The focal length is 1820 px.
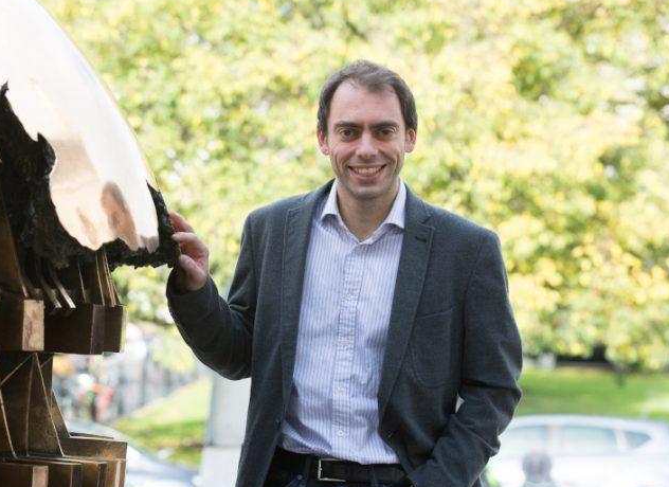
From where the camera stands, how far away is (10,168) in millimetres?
2421

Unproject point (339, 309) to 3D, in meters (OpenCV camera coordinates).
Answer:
(0.01, 0.14, 3.75)

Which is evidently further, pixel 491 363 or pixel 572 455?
pixel 572 455

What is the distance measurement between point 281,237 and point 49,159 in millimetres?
1574

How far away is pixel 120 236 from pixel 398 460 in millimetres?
1322

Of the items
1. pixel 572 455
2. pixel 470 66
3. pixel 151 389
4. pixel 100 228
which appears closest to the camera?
pixel 100 228

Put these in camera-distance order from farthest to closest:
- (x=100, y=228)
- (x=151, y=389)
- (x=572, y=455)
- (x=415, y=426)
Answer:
1. (x=151, y=389)
2. (x=572, y=455)
3. (x=415, y=426)
4. (x=100, y=228)

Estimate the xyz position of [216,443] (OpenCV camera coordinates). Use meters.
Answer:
(-0.55, 0.92, 8.42)

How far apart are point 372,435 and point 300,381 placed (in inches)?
7.9

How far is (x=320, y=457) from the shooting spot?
362cm

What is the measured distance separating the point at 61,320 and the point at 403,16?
12.4 m

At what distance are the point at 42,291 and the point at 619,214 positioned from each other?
13.8 m

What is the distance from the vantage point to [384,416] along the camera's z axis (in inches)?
141

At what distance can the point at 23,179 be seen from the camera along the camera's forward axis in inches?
95.5

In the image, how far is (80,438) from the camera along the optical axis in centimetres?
270

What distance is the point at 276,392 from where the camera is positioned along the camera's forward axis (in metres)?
3.71

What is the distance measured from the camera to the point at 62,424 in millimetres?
2671

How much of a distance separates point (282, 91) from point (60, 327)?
13182 millimetres

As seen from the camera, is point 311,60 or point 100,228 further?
point 311,60

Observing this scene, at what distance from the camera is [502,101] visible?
47.8 ft

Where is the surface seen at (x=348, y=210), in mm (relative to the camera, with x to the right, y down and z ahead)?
(30, -71, 3858)

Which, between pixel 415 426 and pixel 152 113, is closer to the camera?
pixel 415 426

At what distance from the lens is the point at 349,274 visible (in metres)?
3.78
